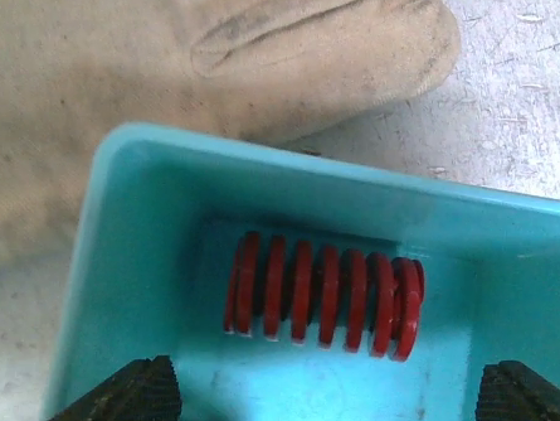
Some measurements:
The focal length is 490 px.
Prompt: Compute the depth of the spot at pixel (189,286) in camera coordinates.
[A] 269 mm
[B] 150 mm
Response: [B]

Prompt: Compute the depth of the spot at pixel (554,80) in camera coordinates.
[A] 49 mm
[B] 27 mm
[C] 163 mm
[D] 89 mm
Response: [C]

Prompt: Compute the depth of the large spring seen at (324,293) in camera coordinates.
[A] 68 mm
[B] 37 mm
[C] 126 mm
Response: [C]

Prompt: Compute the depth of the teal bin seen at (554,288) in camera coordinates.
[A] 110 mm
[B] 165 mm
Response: [A]

